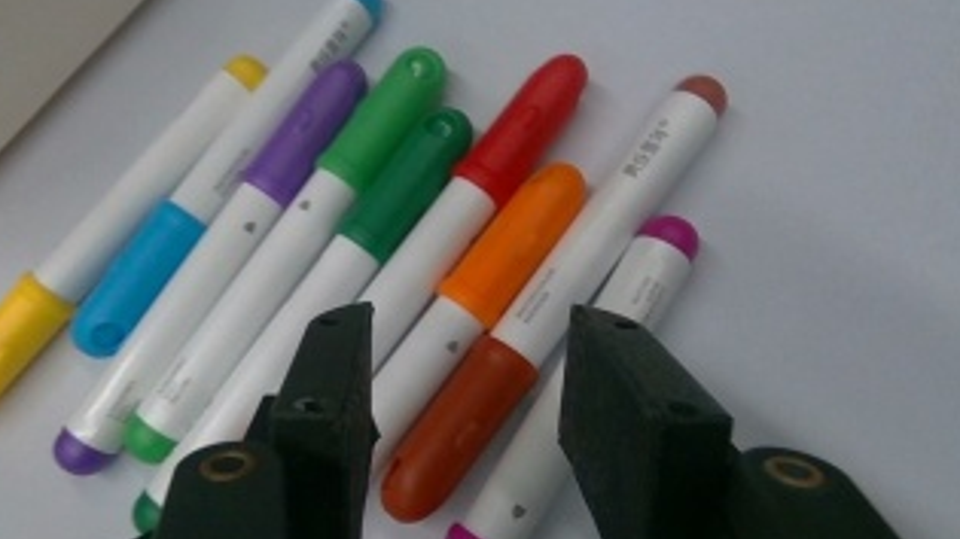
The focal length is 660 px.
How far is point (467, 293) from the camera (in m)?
0.167
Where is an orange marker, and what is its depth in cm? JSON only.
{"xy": [516, 242], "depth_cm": 16.8}
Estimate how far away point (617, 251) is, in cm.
16.7
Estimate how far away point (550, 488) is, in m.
0.153
